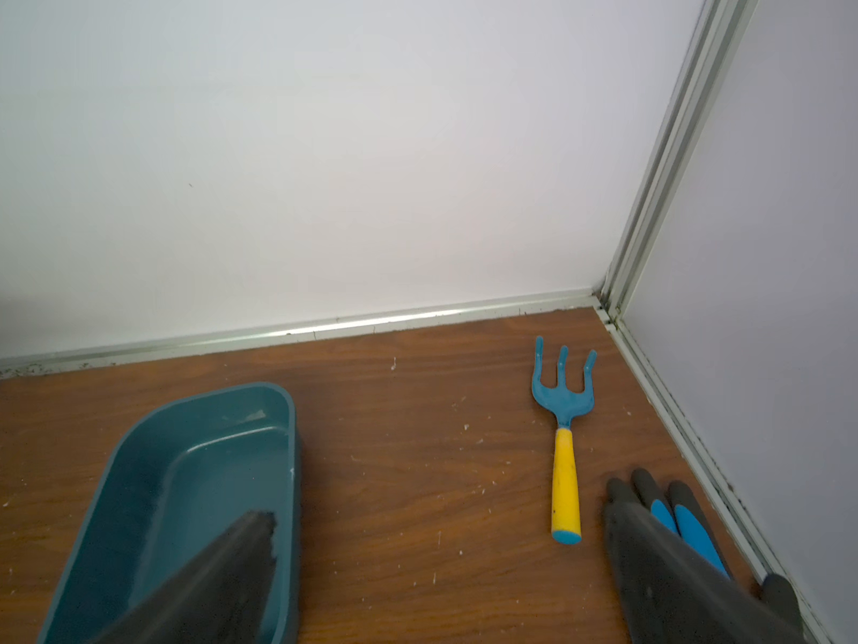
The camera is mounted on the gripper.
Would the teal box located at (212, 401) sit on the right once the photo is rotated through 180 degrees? yes
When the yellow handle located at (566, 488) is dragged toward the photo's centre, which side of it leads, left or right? left
